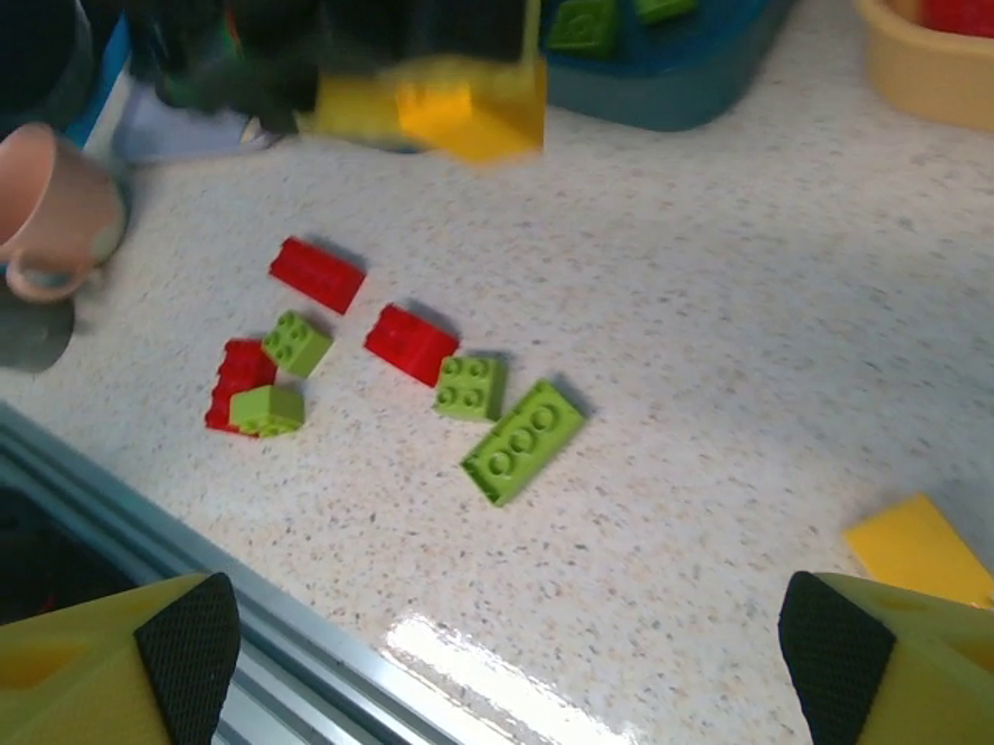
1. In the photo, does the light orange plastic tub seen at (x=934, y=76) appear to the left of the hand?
no
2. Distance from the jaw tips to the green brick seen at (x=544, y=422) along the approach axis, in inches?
7.9 inches
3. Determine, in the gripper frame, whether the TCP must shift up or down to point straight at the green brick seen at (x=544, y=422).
down
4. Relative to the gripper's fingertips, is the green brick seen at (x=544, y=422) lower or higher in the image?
higher
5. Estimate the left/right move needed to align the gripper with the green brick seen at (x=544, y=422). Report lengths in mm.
right: 21 millimeters
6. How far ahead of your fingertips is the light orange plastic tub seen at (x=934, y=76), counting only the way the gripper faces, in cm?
20.2 centimeters
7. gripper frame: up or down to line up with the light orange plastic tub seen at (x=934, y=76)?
up
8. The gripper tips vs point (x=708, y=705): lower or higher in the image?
higher
